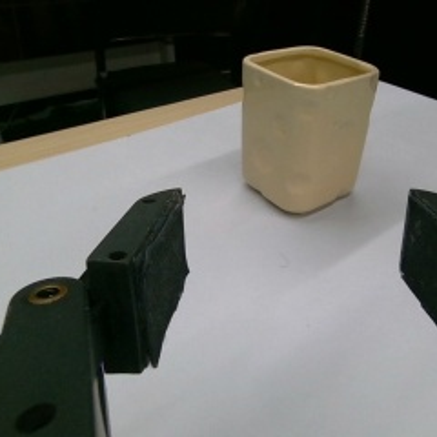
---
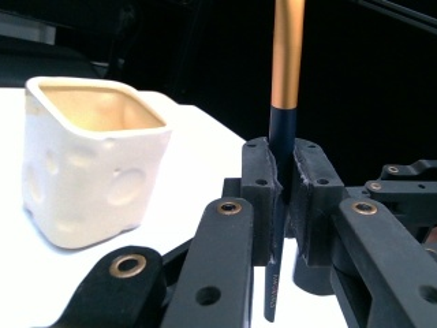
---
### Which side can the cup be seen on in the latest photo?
Left.

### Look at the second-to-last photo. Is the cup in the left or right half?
Right.

